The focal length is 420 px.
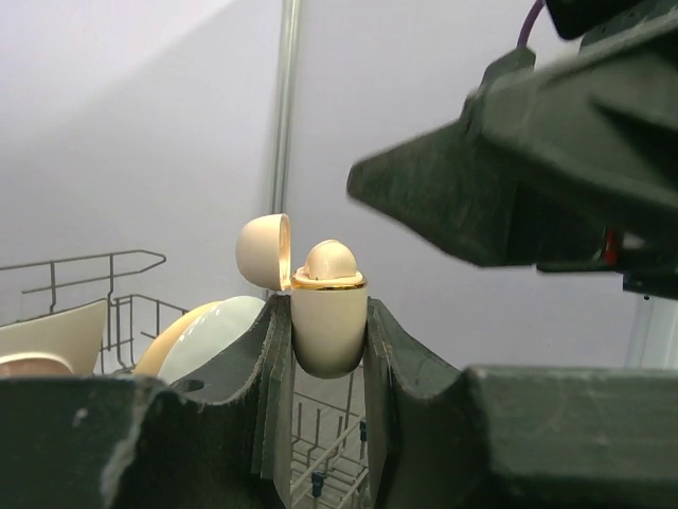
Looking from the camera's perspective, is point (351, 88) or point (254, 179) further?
point (254, 179)

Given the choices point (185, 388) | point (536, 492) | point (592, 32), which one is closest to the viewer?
point (536, 492)

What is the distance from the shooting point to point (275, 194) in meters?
1.020

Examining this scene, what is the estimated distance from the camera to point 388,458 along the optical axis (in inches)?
2.81

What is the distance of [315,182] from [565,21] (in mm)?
811

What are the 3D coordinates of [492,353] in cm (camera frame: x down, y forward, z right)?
(18.7, 80.2, 29.4)

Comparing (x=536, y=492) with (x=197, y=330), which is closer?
(x=536, y=492)

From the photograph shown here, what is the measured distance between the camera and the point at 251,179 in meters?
0.972

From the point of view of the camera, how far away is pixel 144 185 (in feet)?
2.451

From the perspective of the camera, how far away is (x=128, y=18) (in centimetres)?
67.3

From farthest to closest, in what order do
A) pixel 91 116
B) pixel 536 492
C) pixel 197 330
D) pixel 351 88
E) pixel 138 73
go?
pixel 351 88
pixel 138 73
pixel 91 116
pixel 197 330
pixel 536 492

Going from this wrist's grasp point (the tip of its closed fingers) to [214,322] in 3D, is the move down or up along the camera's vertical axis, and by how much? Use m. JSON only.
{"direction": "down", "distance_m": 0.051}

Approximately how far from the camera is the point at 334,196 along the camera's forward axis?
3.132ft

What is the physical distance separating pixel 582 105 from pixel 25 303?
74.8 centimetres

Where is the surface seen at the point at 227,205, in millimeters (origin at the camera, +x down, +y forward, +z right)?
(-115, 924, -251)

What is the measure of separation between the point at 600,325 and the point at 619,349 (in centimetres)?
4.9

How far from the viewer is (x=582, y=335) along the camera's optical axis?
28.50 inches

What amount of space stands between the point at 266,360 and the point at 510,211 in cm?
12.5

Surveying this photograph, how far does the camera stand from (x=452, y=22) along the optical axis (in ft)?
2.578

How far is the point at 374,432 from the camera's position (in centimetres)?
9.6

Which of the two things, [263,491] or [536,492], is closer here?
[536,492]

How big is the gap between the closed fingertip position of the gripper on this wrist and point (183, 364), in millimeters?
303

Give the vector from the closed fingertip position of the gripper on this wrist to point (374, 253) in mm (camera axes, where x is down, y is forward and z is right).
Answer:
(-24, 766, 79)

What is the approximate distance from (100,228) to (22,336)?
0.369 m

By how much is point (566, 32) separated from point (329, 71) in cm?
81.2

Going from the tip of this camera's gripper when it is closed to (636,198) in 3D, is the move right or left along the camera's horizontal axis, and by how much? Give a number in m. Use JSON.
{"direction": "right", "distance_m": 0.071}

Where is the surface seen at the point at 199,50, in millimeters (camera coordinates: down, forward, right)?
(-398, 795, -271)
